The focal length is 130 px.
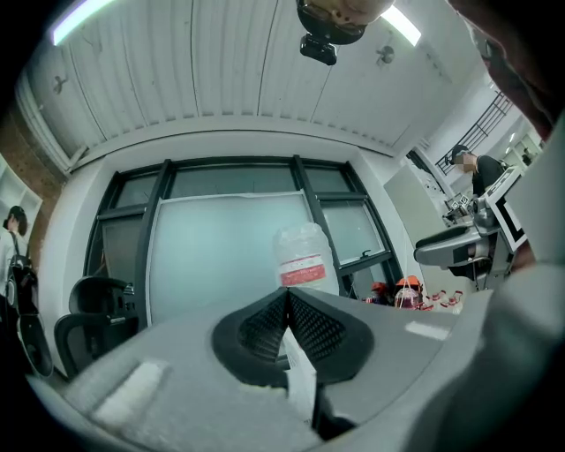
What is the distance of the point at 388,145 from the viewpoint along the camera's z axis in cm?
202.4

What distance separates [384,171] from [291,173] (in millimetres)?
1426

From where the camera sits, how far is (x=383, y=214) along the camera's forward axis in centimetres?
147.5

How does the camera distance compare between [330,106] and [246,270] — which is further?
[330,106]

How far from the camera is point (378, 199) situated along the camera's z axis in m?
1.53

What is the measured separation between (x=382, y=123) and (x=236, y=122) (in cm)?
225.4

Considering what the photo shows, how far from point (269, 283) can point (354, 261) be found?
861 mm

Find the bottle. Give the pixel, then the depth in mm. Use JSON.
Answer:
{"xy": [302, 257], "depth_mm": 525}

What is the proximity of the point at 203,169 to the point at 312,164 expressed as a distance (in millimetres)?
1502

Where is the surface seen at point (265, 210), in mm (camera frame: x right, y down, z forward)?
(-187, -128, 1344)

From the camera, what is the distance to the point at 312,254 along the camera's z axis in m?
0.53

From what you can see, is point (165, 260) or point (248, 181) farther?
point (248, 181)

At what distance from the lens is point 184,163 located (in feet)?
4.54

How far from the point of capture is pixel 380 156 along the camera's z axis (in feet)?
6.26

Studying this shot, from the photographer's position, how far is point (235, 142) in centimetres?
137.3

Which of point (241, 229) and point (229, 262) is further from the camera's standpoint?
point (241, 229)

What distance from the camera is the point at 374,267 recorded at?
1.58 m

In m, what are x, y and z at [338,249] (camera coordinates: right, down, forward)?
(0.569, 0.274, 1.312)
